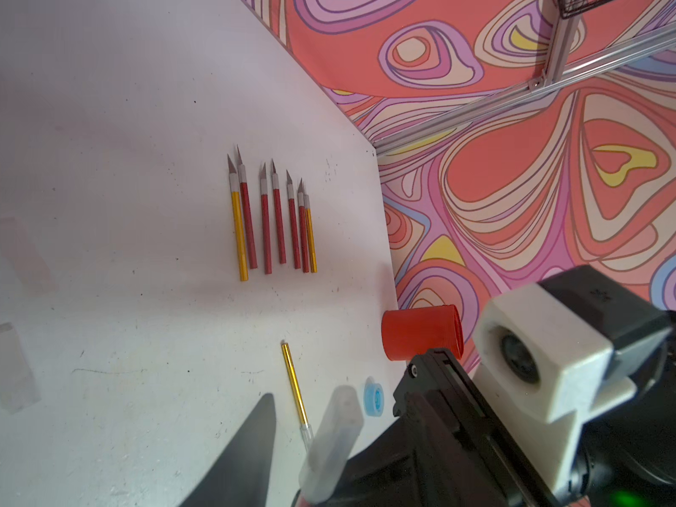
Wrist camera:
estimated 3D distance, the point at (557, 220) to the point at (421, 299): 359 mm
the point at (491, 338) / the point at (80, 456) distance: 242 mm
the point at (263, 203) vs the point at (421, 299) nearer: the point at (263, 203)
lens-to-point at (80, 456) distance: 175 mm
the point at (670, 487) range from camera: 150 mm
farther of the point at (491, 338) and the point at (125, 437): the point at (125, 437)
distance camera to the point at (557, 220): 644 mm
